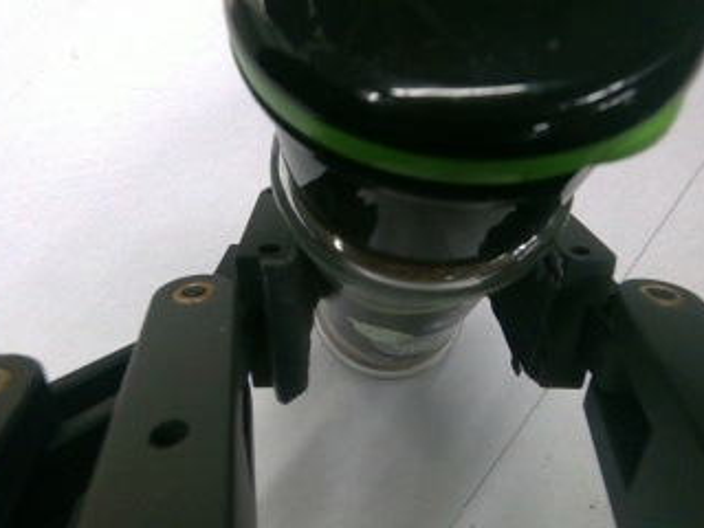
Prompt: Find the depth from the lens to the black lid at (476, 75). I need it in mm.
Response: Its depth is about 32 mm.

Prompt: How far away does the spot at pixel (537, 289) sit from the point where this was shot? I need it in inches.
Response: Roughly 2.6 in from the viewpoint.

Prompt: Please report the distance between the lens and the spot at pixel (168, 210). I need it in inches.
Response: That's 5.9 in.

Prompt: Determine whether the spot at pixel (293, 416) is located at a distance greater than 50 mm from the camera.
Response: Yes.

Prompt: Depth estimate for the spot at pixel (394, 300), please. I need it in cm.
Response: Approximately 6.2 cm.

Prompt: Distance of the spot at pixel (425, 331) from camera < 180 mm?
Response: Yes.

